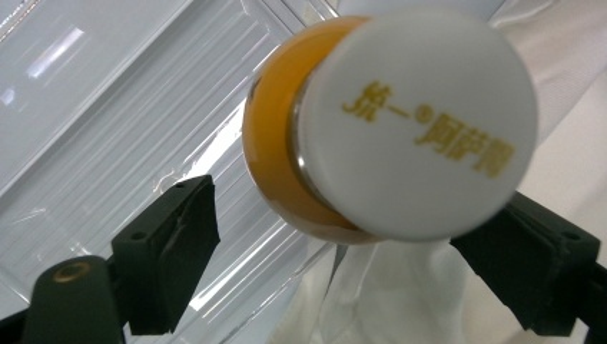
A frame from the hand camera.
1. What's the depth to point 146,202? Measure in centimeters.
It's 21.1 centimeters away.
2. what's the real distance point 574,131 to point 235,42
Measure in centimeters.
Around 23.7 centimeters, point to point.
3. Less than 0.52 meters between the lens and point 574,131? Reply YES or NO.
YES
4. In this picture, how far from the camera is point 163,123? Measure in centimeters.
The camera is 20.5 centimeters from point 163,123.
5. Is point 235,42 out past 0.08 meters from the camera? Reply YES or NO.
YES
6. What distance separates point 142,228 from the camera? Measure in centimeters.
About 6.8 centimeters from the camera.
